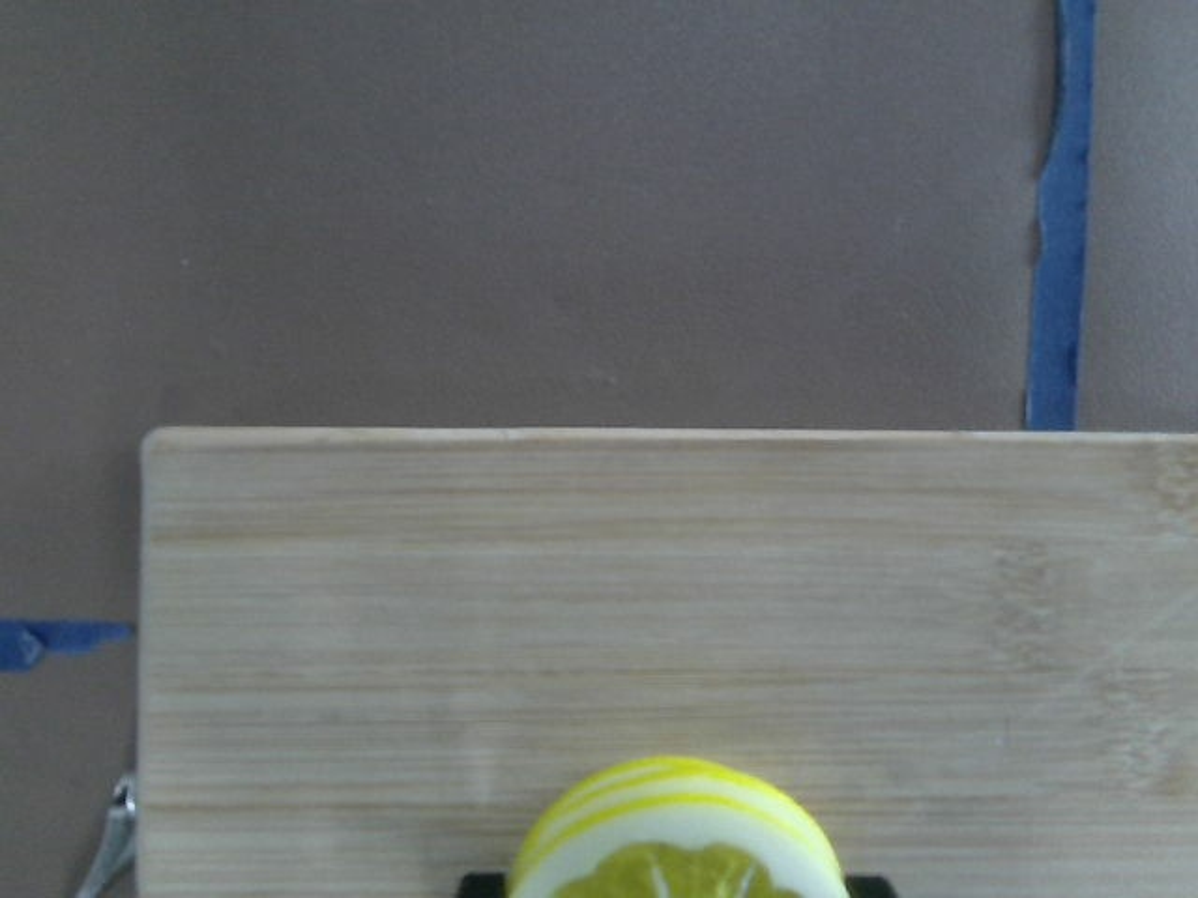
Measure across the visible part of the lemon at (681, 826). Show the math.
Real size ≈ 4.8 cm
Opposite edges: (532, 826), (820, 826)
Size in the image = 820 - 532 = 288 px
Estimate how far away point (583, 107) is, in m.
0.171
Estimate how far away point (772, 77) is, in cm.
17.1
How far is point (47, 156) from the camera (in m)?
0.168
